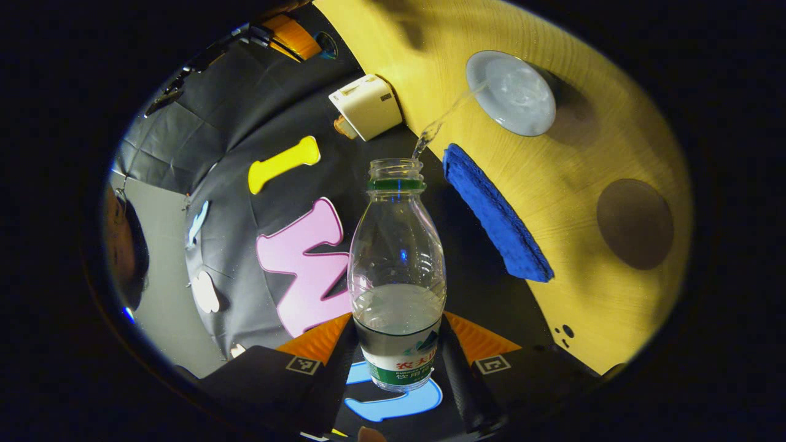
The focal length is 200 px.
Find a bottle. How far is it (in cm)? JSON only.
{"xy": [396, 259], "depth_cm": 9.5}
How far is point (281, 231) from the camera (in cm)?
48.6
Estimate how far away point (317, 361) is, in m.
0.065
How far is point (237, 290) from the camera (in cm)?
46.0
